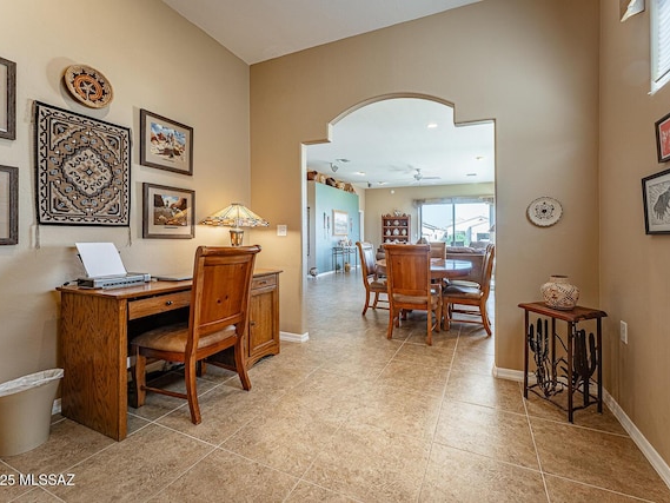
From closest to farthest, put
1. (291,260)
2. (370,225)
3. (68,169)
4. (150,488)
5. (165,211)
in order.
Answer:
(150,488) < (68,169) < (165,211) < (291,260) < (370,225)

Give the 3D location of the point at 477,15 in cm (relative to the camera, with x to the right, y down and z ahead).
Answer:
(112, -185, 234)

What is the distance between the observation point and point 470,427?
172 cm

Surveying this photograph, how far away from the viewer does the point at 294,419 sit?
1837 mm

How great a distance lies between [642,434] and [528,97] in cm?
218

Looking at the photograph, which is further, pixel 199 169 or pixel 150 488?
pixel 199 169

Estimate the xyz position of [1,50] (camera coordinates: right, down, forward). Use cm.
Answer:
(-180, -109, 173)

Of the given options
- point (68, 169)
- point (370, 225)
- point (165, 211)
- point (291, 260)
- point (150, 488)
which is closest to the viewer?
point (150, 488)

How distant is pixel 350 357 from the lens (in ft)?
9.11

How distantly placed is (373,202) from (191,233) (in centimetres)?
887

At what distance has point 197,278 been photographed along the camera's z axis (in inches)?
67.4

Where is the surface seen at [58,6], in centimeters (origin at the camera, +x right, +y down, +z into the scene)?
(-170, -151, 195)

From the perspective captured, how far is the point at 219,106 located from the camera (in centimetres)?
303

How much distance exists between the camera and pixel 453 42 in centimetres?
242

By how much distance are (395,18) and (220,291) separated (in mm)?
2646

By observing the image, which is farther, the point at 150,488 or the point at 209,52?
the point at 209,52

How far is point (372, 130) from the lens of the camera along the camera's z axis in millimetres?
5001

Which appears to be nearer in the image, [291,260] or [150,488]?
[150,488]

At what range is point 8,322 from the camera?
178cm

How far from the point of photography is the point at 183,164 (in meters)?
2.68

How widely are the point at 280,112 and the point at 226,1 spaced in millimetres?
959

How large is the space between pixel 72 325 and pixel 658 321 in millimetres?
3127

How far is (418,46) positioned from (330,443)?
9.88ft
